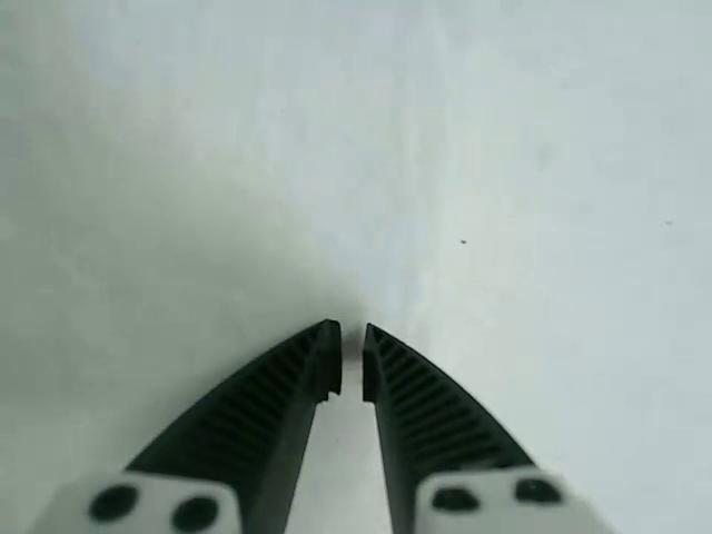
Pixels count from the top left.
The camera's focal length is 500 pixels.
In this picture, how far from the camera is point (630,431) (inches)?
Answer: 5.3 in
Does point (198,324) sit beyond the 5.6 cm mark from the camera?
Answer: yes
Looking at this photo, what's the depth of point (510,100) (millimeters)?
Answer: 117 mm
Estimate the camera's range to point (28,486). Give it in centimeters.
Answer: 11.4 cm
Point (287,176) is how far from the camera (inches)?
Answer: 4.4 in
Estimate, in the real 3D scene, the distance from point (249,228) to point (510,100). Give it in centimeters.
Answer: 6.7 cm
